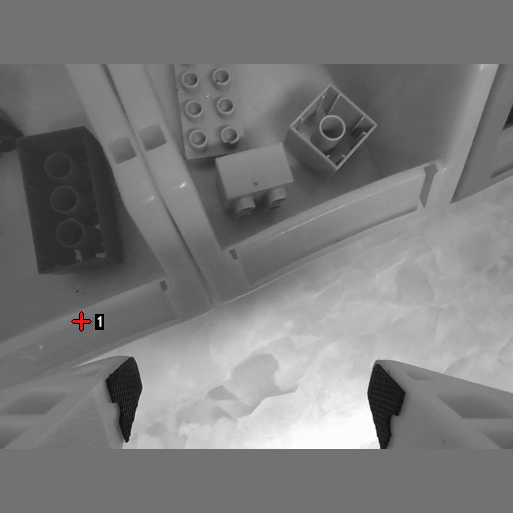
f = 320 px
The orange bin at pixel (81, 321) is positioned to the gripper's left.
